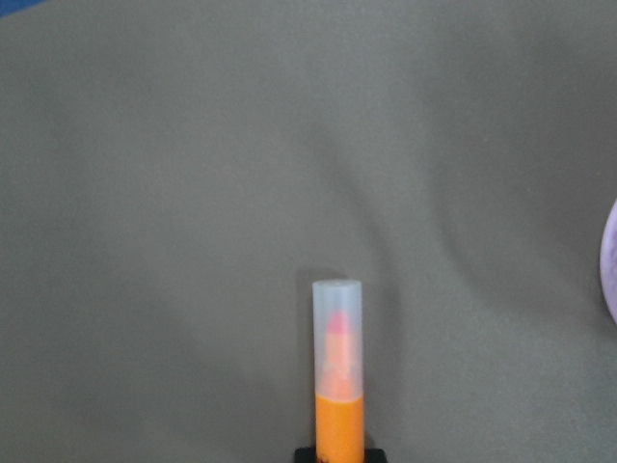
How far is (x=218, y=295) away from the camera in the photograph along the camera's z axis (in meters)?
0.154

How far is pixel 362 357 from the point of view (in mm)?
157

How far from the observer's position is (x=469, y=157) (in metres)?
0.155

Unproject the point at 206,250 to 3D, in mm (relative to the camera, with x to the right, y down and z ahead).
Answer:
(-35, 6, 154)

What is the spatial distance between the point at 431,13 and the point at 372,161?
53 mm

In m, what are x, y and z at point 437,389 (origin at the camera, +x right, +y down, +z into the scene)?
(0.046, 0.055, 0.158)

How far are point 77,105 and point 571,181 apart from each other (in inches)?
6.74

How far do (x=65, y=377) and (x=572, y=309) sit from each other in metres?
0.179

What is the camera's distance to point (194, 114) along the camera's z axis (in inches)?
5.95

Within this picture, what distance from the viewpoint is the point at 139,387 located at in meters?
0.155

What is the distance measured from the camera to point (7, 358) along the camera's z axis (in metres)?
0.154

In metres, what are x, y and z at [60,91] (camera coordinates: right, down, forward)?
(-0.083, -0.048, 0.149)

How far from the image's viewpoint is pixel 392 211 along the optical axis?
0.508 feet

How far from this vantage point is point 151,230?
0.501ft

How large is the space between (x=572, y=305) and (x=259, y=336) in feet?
0.364

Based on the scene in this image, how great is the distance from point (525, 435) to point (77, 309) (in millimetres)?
164

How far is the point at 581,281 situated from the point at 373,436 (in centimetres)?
9.2

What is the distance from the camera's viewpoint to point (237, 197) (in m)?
0.153
